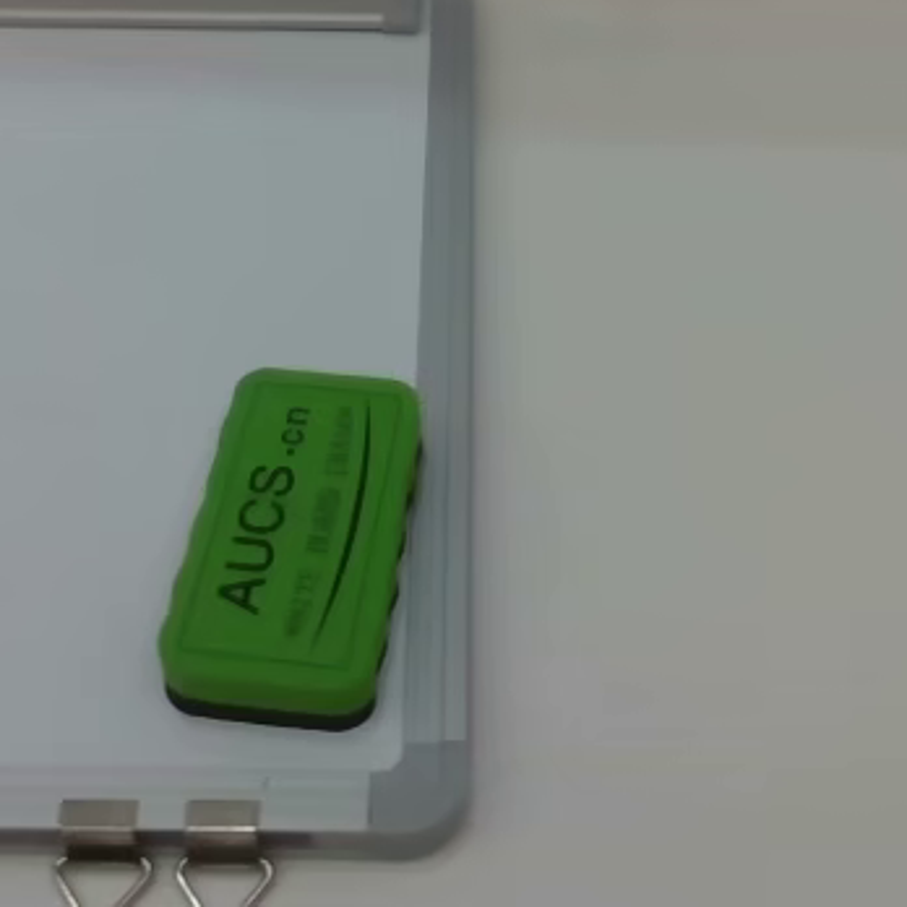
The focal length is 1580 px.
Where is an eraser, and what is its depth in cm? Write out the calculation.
Pixel: (290, 546)
Endpoints: (194, 528), (397, 565)
Size in the image = sqrt((397 - 194)**2 + (565 - 528)**2) = 206 px
True size ~ 5.8 cm
Distance from the camera = focal length * true size / size in the image = 1580 * 5.8 / 206 = 44.5 cm
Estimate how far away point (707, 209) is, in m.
0.569
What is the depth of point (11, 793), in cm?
41.4
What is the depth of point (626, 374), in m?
0.514
